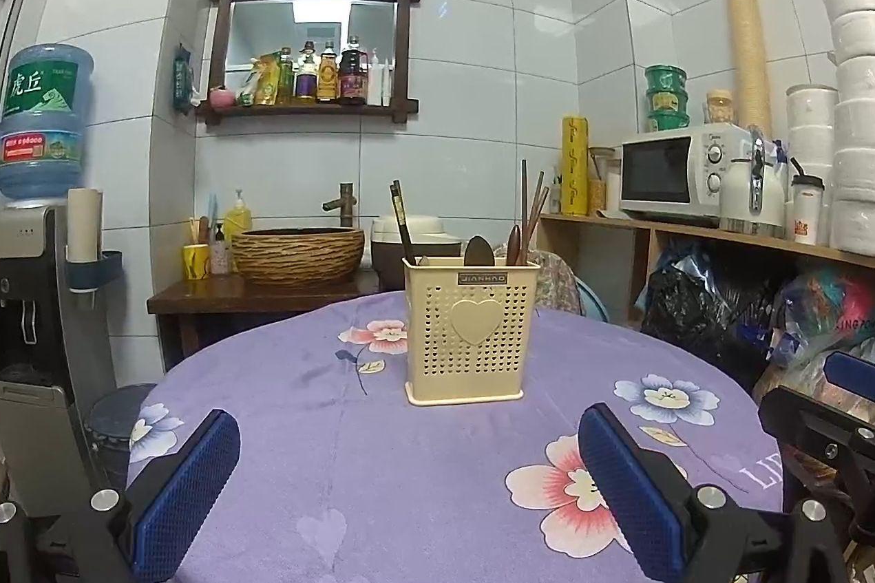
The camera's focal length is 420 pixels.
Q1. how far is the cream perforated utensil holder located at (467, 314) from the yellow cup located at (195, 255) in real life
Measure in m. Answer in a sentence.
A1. A string stretched from the yellow cup located at (195, 255) to the cream perforated utensil holder located at (467, 314) would measure 1.046 m.

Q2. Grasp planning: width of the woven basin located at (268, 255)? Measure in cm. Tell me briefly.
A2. The woven basin located at (268, 255) measures 14.0 cm across.

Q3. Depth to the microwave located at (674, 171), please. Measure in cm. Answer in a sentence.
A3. Along the camera's viewing axis, the microwave located at (674, 171) is 96.2 cm out.

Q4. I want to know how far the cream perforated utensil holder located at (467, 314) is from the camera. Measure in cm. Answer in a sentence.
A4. The cream perforated utensil holder located at (467, 314) is at a depth of 43.0 cm.

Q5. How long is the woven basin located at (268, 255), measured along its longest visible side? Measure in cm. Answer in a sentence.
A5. The span of the woven basin located at (268, 255) along its longest direction is 34.3 cm.

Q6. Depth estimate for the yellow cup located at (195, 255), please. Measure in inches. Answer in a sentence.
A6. The camera sees the yellow cup located at (195, 255) at a depth of 46.5 in.

